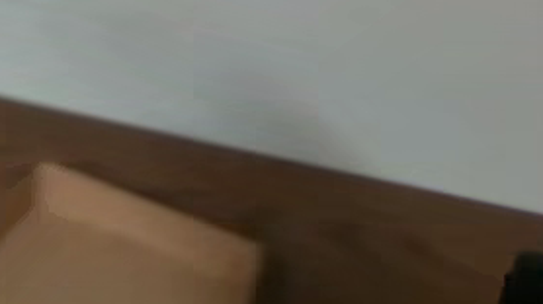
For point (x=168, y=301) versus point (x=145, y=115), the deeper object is point (x=145, y=115).
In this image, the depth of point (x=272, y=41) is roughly 60 cm.
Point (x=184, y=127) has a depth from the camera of 69 cm.
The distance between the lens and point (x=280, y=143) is 70 cm.
